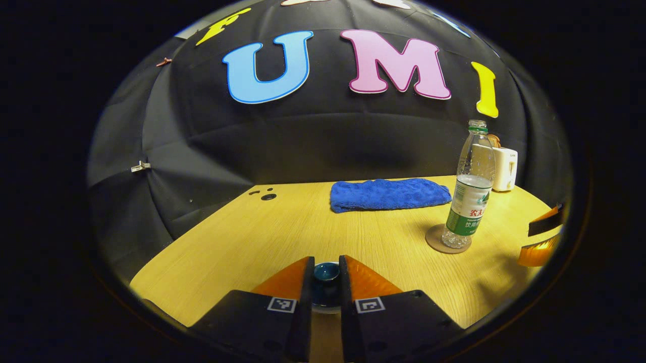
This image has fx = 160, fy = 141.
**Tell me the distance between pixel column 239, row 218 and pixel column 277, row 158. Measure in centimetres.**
That's roughly 26.5 cm.

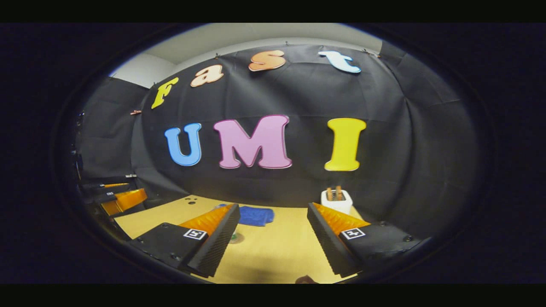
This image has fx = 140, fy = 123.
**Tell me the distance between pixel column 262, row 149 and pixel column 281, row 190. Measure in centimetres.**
That's roughly 25.9 cm.

